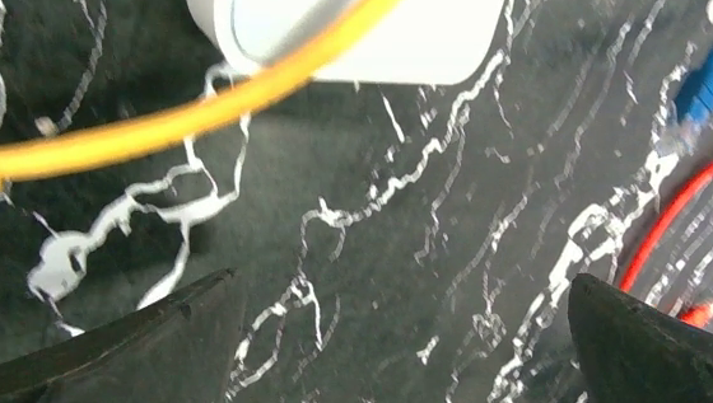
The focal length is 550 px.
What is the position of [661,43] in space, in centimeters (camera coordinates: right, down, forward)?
(12.2, -6.3, 20.9)

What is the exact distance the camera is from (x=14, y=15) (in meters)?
0.11

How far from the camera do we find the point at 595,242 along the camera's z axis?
27.3 cm

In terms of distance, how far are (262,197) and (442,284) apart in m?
0.10

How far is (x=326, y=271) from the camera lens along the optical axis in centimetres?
19.0

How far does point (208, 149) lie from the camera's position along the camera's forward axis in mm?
145

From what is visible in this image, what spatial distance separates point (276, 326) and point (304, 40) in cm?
11.0

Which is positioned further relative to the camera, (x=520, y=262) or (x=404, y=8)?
(x=520, y=262)

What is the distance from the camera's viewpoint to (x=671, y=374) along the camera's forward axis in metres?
0.09

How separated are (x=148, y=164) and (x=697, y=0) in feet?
0.68

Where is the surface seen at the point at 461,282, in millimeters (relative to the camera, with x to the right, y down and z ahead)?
(46, 35, 233)

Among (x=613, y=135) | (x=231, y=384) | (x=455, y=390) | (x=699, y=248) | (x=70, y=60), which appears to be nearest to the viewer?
(x=70, y=60)

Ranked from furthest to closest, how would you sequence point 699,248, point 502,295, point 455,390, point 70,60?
point 699,248, point 455,390, point 502,295, point 70,60

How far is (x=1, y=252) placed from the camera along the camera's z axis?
0.442 feet

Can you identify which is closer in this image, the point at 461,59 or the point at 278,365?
the point at 461,59

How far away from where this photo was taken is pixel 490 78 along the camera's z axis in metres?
0.18

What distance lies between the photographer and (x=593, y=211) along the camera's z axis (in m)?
0.26

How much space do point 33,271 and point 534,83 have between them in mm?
159

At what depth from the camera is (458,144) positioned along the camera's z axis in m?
0.19

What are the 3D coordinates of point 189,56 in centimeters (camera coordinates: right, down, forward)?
(-3.7, -3.3, 13.0)

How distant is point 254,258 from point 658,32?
6.84 inches

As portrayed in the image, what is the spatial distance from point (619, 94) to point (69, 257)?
0.655 feet
